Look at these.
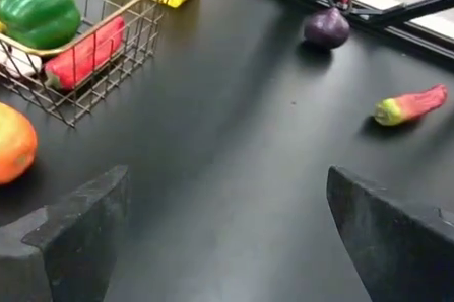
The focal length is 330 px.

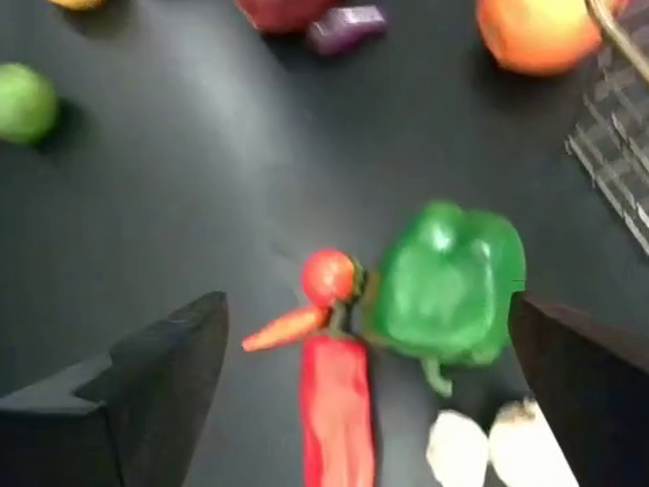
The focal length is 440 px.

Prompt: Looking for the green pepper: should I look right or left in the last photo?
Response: right

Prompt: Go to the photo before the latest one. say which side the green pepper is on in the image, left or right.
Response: left

